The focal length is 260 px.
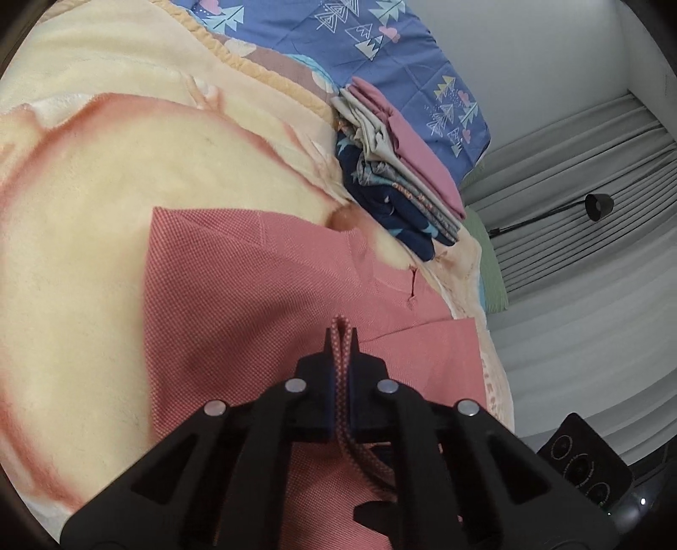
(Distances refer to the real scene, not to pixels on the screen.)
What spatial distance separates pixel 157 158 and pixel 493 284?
120.1cm

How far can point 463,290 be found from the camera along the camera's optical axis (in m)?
0.74

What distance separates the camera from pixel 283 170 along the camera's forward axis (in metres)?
0.23

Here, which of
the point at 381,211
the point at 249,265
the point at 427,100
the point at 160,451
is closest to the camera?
the point at 160,451

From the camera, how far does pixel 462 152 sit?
1020 millimetres

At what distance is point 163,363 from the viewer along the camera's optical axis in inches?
3.36

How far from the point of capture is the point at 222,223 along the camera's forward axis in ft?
0.43

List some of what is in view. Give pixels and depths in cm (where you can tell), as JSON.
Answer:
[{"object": "blue tree-print quilt", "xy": [381, 42]}, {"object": "salmon-pink knit shirt", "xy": [237, 288], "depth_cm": 12.1}, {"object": "black lamp", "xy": [597, 206]}]

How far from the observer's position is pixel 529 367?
0.92 m

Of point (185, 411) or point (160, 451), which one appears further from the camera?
point (185, 411)

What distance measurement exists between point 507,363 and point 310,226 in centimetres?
126.5

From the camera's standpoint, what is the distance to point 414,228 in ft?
1.32

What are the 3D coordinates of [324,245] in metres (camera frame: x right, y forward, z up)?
(-0.011, 0.197, 0.018)

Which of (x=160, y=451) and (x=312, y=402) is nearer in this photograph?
(x=160, y=451)

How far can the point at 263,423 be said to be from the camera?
0.06 meters

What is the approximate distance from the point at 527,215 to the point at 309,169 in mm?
1338

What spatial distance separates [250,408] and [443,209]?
1.272 ft

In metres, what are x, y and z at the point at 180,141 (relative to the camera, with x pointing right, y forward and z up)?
(-0.104, 0.132, 0.083)
